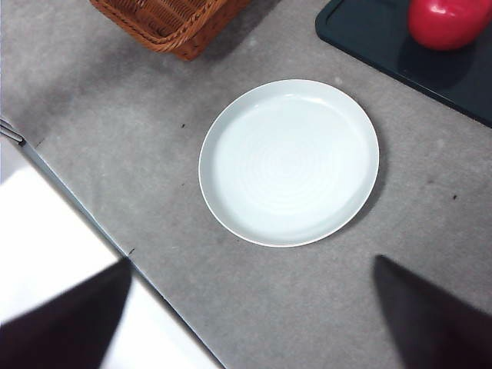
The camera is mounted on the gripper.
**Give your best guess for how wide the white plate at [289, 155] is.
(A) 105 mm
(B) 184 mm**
B

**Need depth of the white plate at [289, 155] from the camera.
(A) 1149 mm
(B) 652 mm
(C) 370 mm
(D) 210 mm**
C

